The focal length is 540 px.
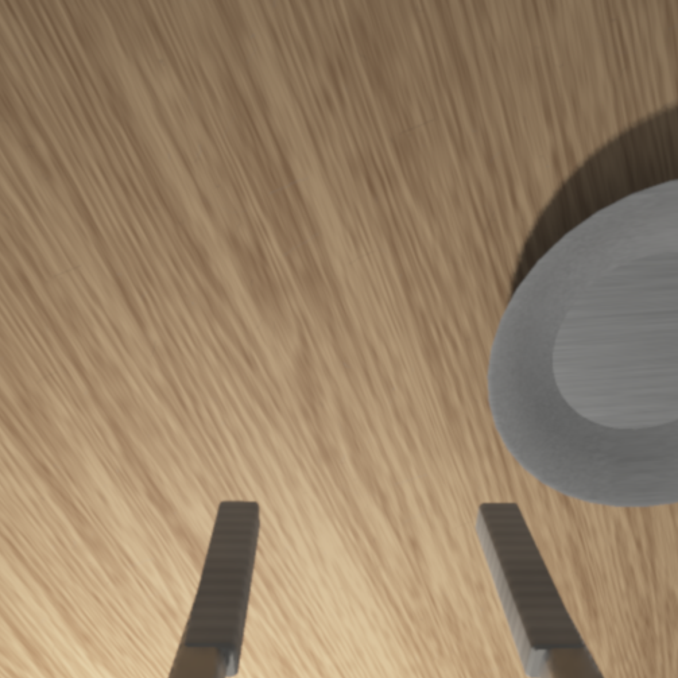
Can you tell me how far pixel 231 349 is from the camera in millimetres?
283

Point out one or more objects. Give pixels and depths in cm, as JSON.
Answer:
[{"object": "plate", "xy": [612, 355], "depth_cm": 28.2}]

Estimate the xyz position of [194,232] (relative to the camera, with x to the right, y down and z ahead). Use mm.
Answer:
(-70, -51, 257)

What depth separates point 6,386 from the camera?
291 mm

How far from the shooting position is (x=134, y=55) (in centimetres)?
22.6

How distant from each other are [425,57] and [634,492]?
9.86 inches

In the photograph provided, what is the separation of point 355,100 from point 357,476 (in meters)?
0.204

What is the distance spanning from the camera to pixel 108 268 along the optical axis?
264mm

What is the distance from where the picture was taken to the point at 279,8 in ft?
0.719

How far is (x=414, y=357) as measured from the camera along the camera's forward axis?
0.286 m

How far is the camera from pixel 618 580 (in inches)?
13.96

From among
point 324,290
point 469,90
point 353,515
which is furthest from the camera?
point 353,515

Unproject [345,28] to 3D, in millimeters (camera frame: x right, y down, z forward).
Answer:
(3, -130, 223)

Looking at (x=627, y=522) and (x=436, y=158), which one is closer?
(x=436, y=158)

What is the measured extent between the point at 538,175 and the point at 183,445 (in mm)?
235

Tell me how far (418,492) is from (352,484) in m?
0.040

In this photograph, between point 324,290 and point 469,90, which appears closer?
point 469,90

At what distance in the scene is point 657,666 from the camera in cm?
39.0
